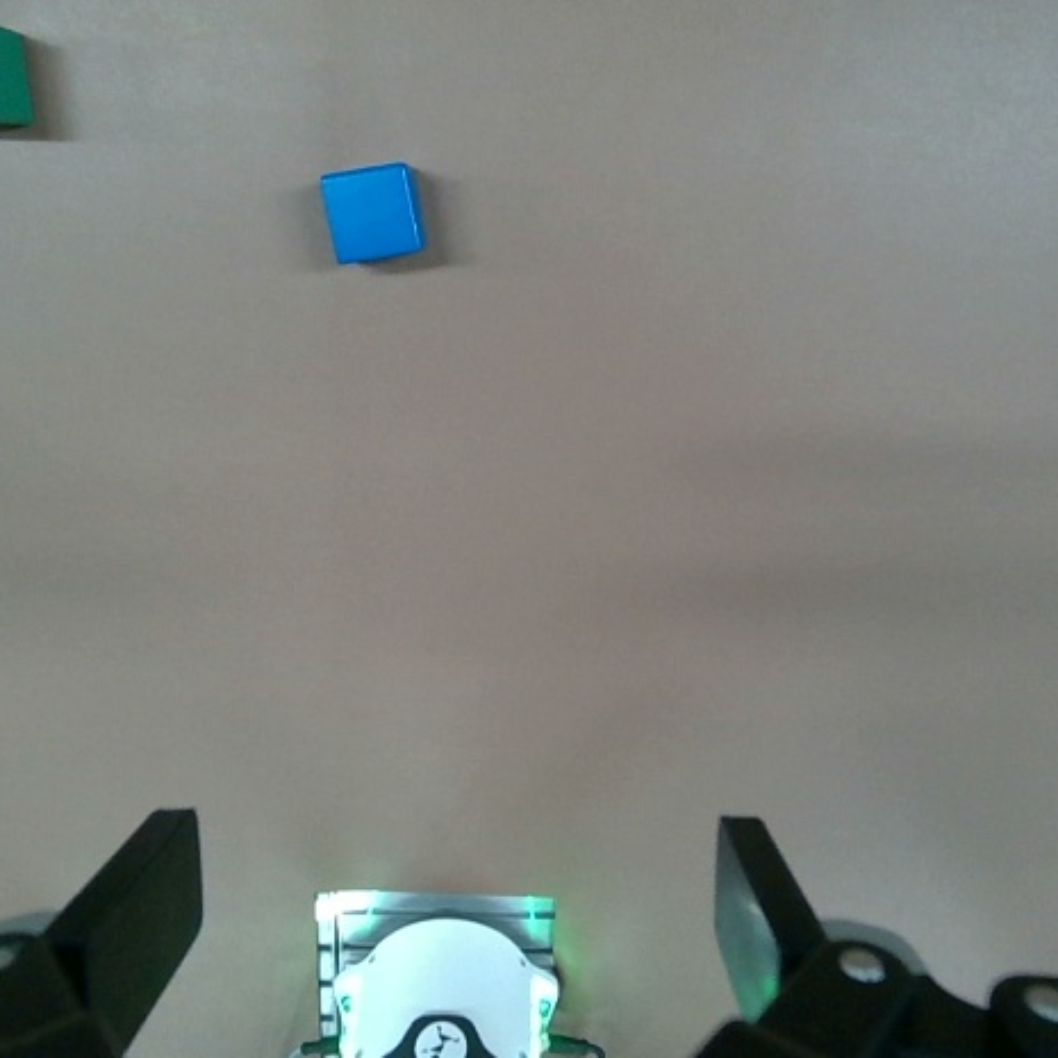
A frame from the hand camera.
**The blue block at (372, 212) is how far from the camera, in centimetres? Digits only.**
49.8

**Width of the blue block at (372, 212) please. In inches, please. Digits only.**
2.1

